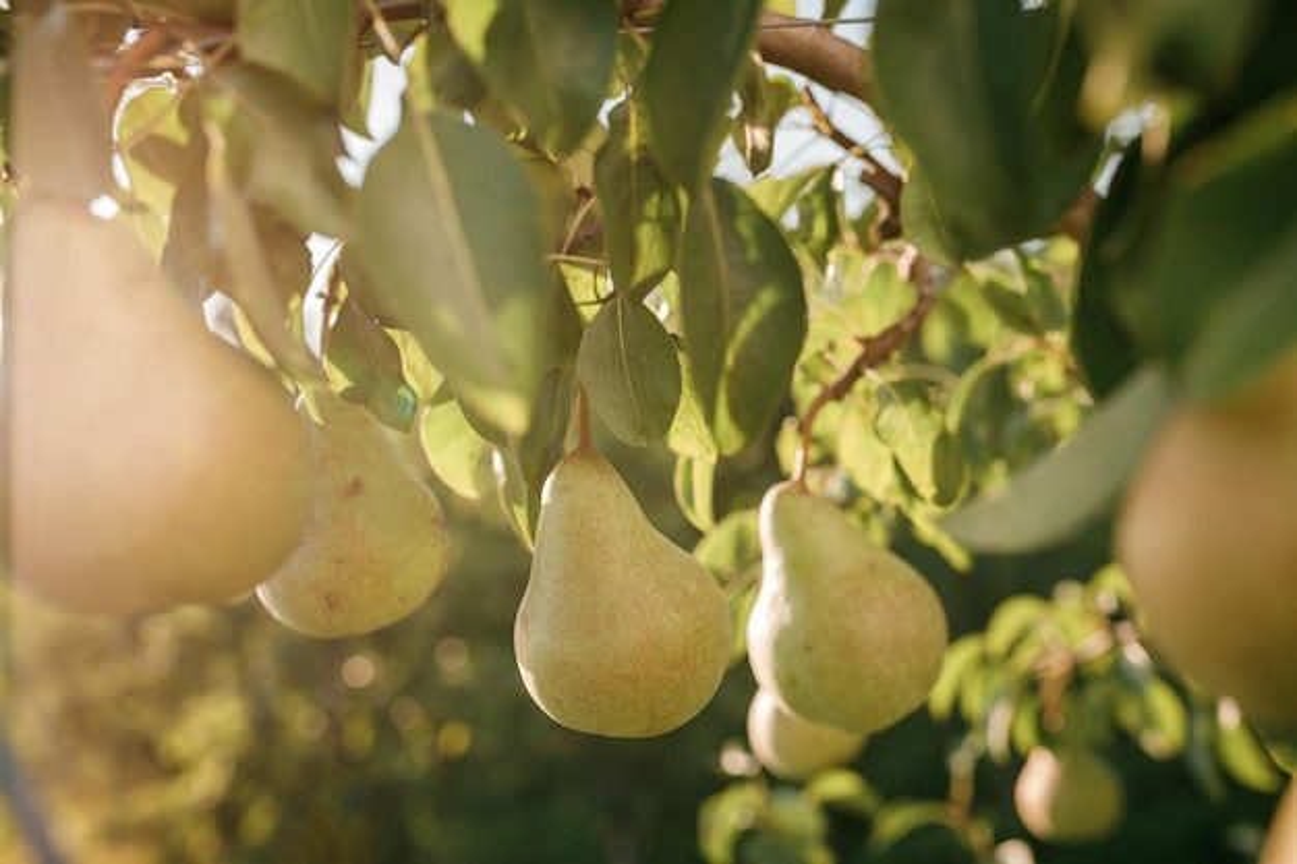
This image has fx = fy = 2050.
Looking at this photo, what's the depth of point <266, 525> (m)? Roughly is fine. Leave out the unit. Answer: 0.53
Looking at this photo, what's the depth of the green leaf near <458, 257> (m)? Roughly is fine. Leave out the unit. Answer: 0.48
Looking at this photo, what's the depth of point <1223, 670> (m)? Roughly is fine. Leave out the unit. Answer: 0.46
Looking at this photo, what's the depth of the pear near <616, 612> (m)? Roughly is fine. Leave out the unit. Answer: 0.69
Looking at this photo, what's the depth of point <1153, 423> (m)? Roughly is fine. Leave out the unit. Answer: 0.45
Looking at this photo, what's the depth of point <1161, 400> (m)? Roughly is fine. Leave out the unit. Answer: 0.45
